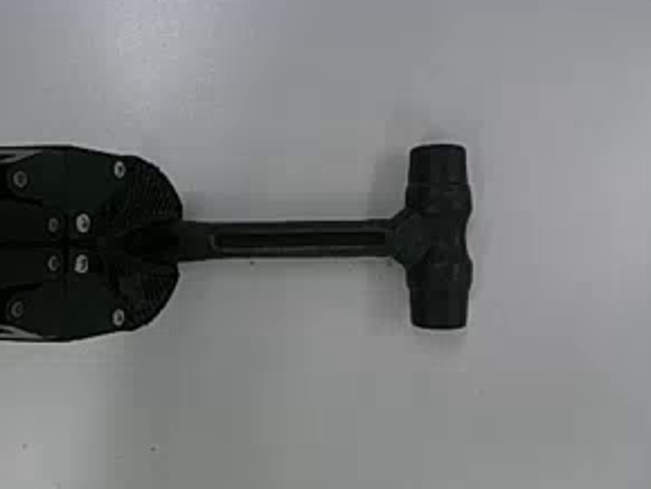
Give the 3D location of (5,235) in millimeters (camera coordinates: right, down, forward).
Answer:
(-76, -2, 117)

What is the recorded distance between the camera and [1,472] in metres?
0.199

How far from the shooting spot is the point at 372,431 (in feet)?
0.673

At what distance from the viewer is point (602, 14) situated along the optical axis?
199 mm

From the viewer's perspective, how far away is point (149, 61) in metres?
0.192

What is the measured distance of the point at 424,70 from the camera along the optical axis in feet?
0.647

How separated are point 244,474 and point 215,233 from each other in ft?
0.337

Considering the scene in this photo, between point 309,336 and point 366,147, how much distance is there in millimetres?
81

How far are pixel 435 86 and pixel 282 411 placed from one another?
14.8cm

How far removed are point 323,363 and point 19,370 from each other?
0.402ft

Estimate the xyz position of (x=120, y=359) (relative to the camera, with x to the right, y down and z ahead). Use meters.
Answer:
(-0.083, 0.047, 0.198)

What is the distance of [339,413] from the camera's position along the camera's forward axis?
0.669 ft

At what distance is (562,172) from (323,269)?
0.108 metres

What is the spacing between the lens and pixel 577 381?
0.208 m

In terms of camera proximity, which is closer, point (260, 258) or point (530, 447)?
point (260, 258)

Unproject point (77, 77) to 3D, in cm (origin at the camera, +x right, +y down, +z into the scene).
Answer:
(-9.7, -6.5, 19.1)

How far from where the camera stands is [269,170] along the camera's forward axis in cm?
19.7

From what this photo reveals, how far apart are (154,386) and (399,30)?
17.6 cm

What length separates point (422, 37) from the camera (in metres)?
0.196
